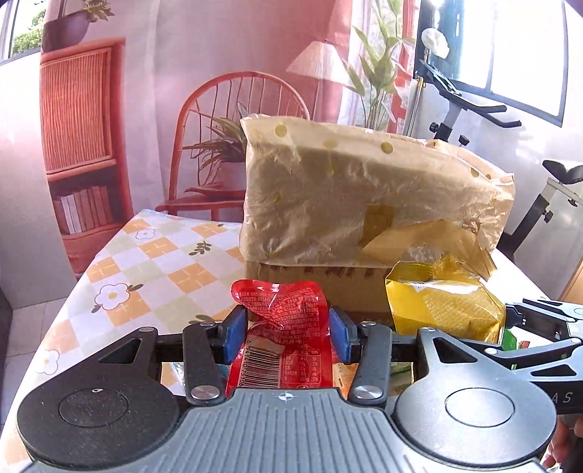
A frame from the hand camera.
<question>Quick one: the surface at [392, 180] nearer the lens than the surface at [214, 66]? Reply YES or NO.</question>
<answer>YES</answer>
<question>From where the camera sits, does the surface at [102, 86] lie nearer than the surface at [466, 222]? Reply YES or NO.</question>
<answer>NO</answer>
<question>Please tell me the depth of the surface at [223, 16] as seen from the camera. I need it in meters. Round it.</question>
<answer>0.49 meters</answer>
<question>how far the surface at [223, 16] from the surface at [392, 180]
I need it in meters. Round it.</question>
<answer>0.60 meters</answer>
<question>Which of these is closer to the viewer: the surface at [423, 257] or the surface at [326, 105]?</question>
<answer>the surface at [423, 257]</answer>
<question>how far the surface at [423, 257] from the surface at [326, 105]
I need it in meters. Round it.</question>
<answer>0.68 meters</answer>
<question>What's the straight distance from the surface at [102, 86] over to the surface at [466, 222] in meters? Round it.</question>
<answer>0.68 meters</answer>
